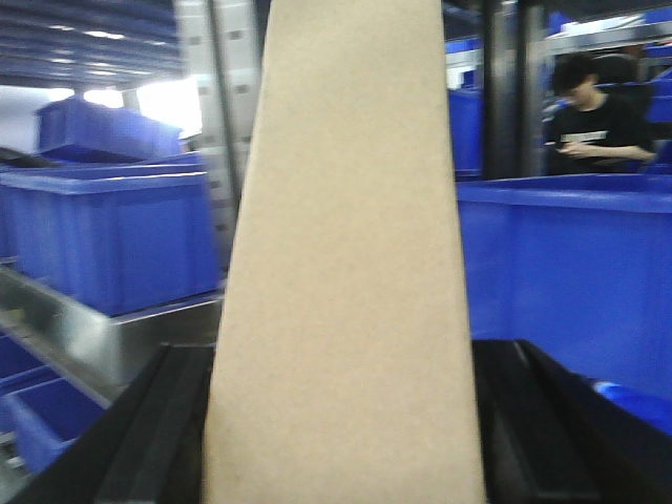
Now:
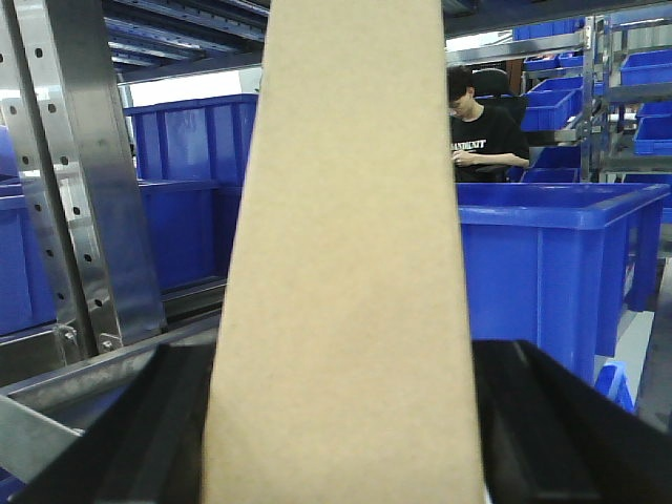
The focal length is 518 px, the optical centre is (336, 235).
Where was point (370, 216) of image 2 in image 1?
moved
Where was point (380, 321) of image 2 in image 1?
moved
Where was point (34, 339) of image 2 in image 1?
[195, 309]
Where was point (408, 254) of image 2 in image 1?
moved
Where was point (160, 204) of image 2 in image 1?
hidden
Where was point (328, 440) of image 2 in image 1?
moved
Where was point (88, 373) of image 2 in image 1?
hidden
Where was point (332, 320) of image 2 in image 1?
moved
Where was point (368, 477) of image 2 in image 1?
moved
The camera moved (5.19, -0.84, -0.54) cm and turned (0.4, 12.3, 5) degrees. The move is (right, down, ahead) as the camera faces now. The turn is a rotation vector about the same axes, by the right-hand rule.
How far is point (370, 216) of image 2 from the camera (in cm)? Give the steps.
In image 1: it moved, so can't triangulate
Depth ~ 9.3 cm
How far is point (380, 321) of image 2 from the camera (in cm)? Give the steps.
In image 1: it moved, so can't triangulate
Depth ~ 8.9 cm
